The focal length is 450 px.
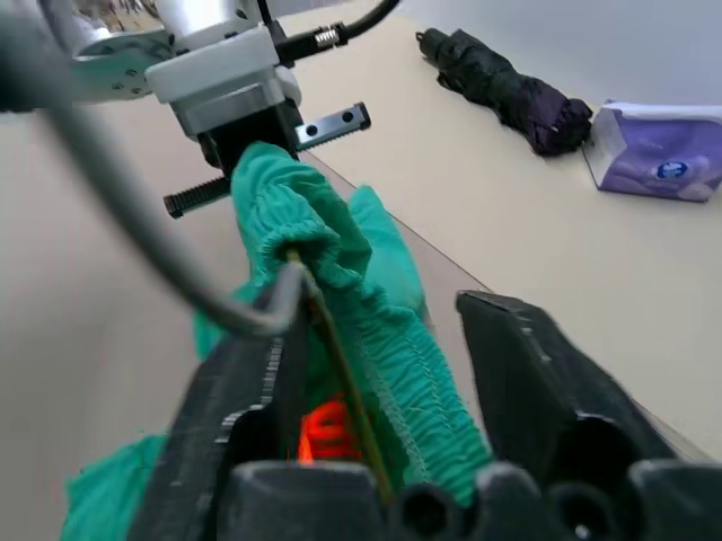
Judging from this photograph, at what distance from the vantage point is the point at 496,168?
1.669 ft

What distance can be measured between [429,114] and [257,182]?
0.475 m

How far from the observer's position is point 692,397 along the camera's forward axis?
32.0cm

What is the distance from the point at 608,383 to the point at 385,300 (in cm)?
7.4

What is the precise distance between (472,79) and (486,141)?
105mm

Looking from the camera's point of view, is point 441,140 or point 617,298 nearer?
point 617,298

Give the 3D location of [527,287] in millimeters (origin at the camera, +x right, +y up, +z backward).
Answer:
(147, -21, -386)

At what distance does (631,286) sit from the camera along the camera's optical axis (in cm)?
39.2

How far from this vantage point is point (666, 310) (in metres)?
0.375

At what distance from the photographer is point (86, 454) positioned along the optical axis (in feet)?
0.856

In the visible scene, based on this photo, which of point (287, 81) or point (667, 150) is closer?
point (287, 81)

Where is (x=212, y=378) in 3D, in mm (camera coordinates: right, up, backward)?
(-22, -17, -67)

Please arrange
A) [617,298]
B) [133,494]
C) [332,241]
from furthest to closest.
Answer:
[617,298]
[133,494]
[332,241]

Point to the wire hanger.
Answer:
(337, 371)

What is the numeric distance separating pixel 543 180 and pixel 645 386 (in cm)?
25.0

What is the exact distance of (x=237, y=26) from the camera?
0.705ft

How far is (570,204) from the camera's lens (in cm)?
46.8

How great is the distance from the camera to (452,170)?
0.500 m
